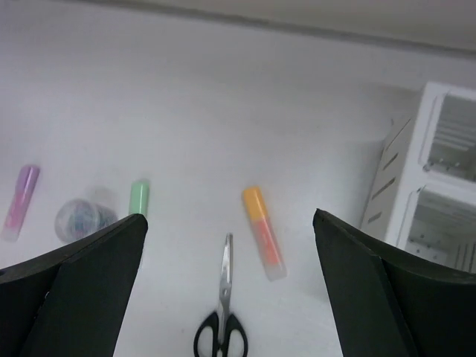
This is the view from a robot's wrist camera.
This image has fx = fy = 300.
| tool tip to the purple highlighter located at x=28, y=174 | 44.9 cm. |
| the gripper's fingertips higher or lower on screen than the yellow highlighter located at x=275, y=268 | Higher. |
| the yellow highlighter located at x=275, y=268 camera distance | 35.6 cm. |
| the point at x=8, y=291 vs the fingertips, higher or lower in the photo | Lower. |
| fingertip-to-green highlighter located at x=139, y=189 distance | 29.4 cm. |
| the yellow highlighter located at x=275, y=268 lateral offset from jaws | Right: 4.9 cm. |
